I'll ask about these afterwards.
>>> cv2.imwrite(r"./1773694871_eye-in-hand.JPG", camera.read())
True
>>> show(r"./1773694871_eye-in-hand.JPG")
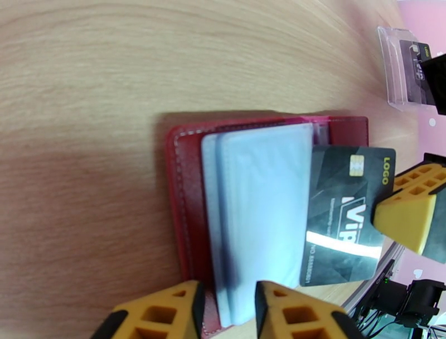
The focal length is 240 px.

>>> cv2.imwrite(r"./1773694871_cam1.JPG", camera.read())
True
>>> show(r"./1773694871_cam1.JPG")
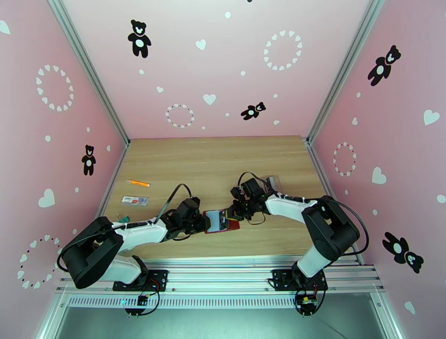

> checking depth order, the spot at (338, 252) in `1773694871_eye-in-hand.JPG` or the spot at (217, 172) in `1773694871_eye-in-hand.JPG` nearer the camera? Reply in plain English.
I'd say the spot at (217, 172) in `1773694871_eye-in-hand.JPG`.
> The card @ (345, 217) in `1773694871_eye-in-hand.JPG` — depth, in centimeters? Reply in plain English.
I'd say 11.7 cm.
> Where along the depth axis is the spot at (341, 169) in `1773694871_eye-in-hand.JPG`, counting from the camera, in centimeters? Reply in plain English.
Its depth is about 11.4 cm.
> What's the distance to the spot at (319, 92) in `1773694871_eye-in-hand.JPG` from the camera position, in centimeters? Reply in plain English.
It's about 12.7 cm away.
